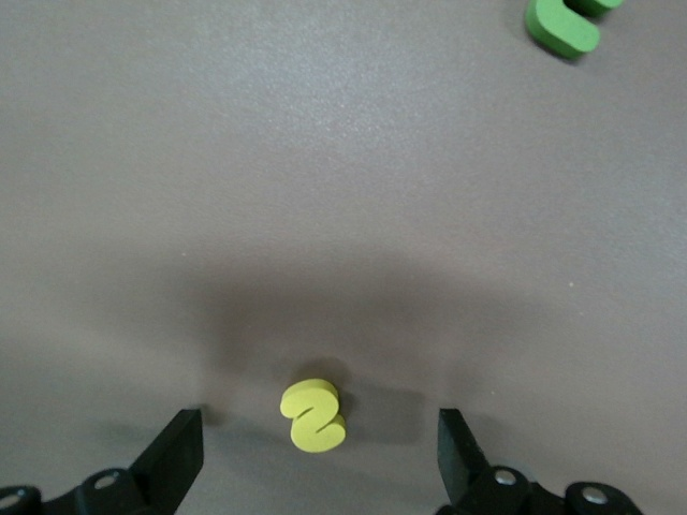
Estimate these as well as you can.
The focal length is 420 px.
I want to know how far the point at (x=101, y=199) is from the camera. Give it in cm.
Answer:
Approx. 13.6 centimeters
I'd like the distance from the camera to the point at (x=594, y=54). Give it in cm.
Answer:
Approx. 13.4 centimeters
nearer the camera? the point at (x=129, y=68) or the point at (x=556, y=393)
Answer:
The point at (x=129, y=68)
